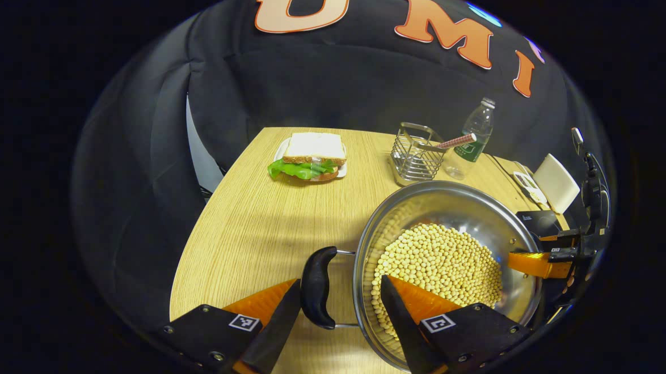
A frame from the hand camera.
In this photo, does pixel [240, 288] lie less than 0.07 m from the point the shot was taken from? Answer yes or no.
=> No
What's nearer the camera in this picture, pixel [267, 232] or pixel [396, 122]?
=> Pixel [267, 232]
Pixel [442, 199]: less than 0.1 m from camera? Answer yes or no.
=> No
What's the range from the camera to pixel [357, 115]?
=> Approx. 0.513 m
